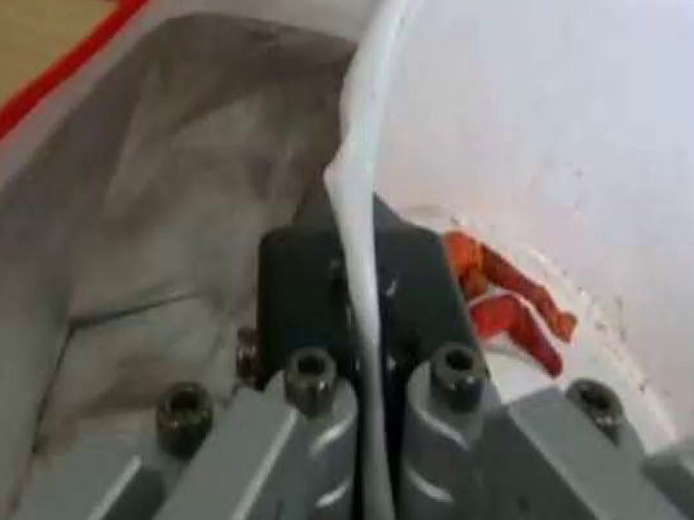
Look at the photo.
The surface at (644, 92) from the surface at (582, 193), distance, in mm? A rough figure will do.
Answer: 35
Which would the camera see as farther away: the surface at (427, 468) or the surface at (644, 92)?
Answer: surface at (644, 92)
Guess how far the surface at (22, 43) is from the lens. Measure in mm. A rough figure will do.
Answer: 488
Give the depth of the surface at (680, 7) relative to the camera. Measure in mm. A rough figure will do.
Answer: 230
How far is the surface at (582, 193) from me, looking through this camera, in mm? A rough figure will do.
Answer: 257
